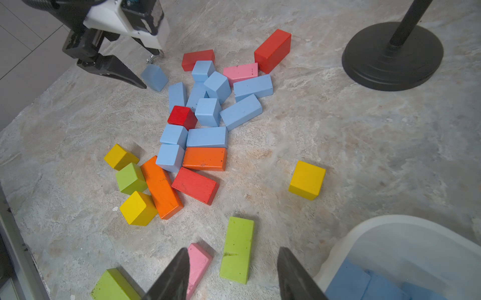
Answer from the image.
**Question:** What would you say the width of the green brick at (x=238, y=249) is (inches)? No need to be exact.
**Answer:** 1

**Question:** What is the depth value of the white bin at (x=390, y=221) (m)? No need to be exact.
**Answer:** 0.13

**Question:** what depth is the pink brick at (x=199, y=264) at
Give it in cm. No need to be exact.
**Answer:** 19

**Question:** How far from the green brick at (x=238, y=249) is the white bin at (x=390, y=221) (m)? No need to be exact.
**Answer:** 0.14

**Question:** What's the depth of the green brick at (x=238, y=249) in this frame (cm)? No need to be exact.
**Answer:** 19

